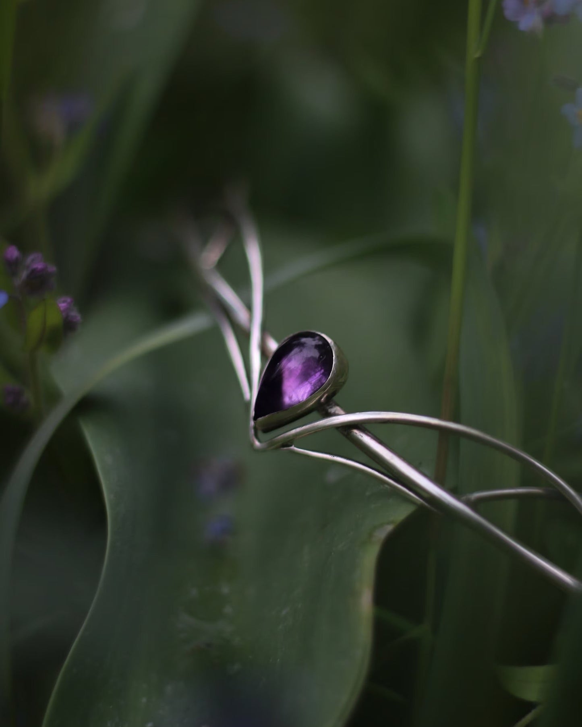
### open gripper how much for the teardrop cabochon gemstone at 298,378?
8 mm

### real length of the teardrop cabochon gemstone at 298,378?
14 mm

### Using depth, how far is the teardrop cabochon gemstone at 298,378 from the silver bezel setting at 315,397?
4 mm

